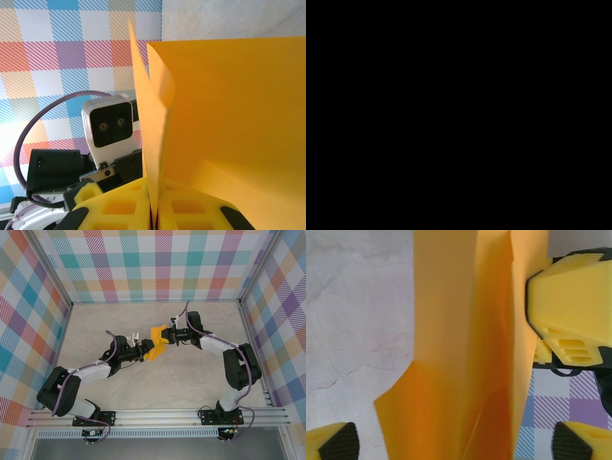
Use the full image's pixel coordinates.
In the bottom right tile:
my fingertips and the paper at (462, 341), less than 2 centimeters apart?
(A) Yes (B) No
(B)
